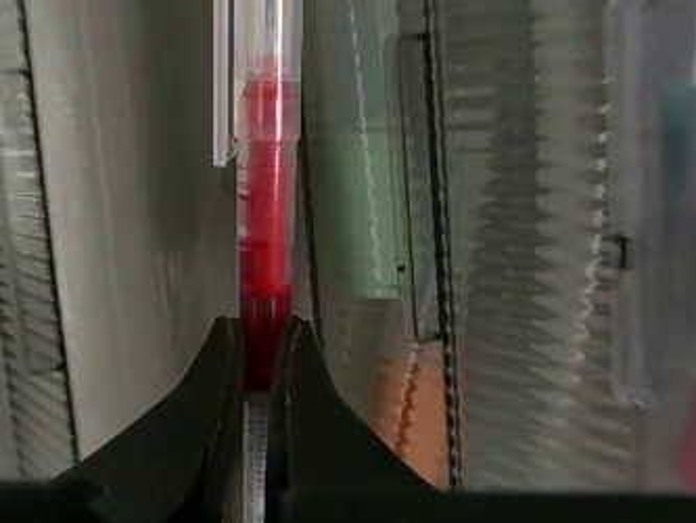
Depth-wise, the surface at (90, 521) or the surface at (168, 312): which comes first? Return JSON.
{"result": "surface at (90, 521)"}
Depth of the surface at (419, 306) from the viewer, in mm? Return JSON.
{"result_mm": 187}
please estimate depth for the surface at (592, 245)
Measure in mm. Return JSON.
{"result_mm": 151}
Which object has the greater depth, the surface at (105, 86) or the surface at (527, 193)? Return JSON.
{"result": "surface at (105, 86)"}
